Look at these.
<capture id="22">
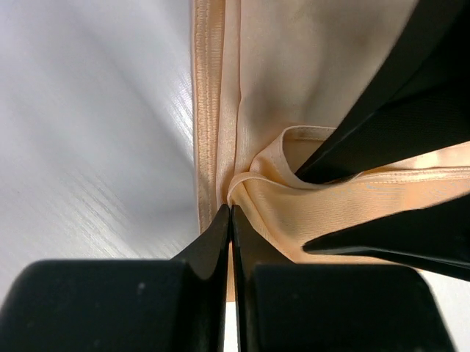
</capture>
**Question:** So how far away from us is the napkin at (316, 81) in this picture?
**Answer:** About 15 cm

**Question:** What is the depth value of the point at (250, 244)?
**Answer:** About 10 cm

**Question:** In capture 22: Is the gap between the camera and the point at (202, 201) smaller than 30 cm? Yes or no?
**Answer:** Yes

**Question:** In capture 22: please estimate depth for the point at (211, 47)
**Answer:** About 13 cm

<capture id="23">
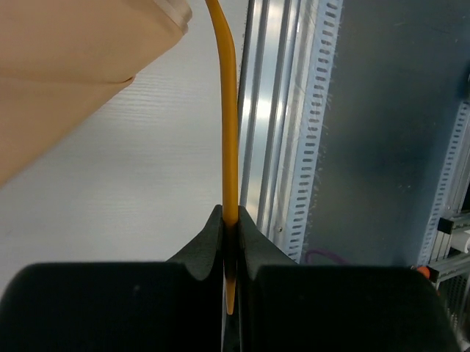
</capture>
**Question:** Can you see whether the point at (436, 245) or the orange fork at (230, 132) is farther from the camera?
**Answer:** The point at (436, 245)

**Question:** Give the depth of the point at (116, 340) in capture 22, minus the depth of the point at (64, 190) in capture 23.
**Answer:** -24 cm

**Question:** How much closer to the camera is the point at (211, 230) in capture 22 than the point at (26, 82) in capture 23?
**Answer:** 11 cm

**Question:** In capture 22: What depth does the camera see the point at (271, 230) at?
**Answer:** About 16 cm

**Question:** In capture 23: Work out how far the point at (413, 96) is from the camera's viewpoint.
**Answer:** About 47 cm

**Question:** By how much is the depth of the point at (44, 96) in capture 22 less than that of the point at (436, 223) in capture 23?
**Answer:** 49 cm

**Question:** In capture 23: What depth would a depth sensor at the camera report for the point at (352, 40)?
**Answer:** About 39 cm

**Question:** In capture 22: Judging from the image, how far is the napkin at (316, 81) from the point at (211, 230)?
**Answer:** About 9 cm

